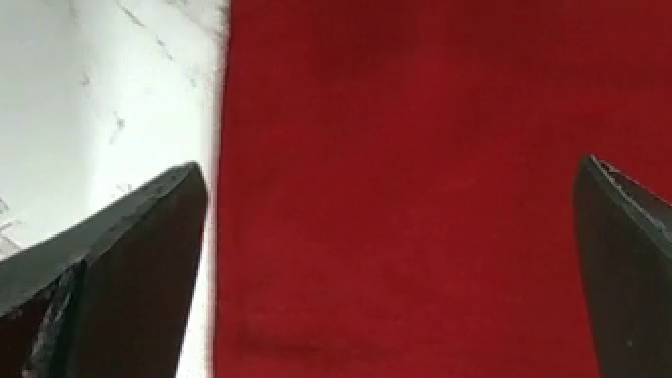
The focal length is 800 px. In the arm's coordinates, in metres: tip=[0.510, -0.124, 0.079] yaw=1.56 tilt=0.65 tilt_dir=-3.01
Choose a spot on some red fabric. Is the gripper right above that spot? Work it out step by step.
Red fabric: at (426, 77)
Going straight down, the gripper lands at: (413, 99)
Gap right in the image ≈ 0.003 m
Gap up in the image ≈ 0.006 m
Image right, in the arm's axes = (cos(yaw), sin(yaw)) = (cos(1.56), sin(1.56)) = (0.011, 1.000)
Image up, in the arm's axes = (-sin(yaw), cos(yaw)) = (-1.000, 0.011)
Move = gap right × image right + gap up × image up = 0.003 × (0.011, 1.000) + 0.006 × (-1.000, 0.011) = (-0.006, 0.003) m
New position = tip + move = (0.510, -0.124) + (-0.006, 0.003) = (0.504, -0.121) m
Distance to move = √((-0.006)² + 0.003²) = 0.007 m
Lined up (within 0.02 m)? 0.007 < 0.02, so yes
